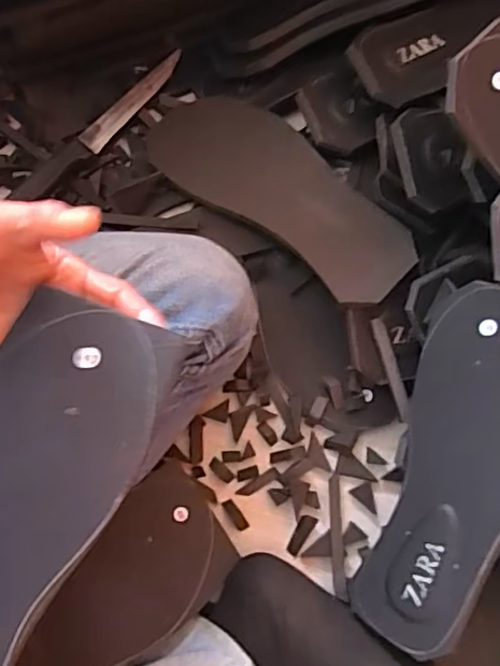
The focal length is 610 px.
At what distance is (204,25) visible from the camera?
1.883 ft

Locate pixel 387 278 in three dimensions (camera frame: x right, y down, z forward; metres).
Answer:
(0.099, -0.043, 0.469)

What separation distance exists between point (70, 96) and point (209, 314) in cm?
31.4

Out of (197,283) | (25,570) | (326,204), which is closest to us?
(25,570)

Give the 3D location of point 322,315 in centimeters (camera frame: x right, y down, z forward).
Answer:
(5.8, -1.7, 54.1)

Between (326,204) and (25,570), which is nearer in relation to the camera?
(25,570)

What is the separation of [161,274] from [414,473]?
0.786 ft

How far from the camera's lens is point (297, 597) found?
45.1 centimetres

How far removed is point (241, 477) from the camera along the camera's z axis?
1.683 feet

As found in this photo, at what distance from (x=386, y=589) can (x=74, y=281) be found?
31.7 centimetres

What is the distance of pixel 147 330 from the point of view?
29.3 cm

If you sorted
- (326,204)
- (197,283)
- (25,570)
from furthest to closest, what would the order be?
1. (326,204)
2. (197,283)
3. (25,570)

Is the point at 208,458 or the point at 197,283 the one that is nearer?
the point at 197,283

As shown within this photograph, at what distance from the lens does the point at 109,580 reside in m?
0.450

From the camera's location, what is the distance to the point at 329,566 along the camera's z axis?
1.652 ft

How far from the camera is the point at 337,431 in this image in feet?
1.716

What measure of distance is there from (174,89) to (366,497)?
1.342 ft

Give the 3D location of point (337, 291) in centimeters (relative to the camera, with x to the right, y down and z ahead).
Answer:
(6.3, -3.4, 47.7)

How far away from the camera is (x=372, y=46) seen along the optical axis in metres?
0.528

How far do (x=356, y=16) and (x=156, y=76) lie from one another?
18.6cm

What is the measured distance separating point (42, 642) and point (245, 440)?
214mm

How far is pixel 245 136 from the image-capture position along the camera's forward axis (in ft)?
1.755

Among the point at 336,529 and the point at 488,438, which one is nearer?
the point at 488,438
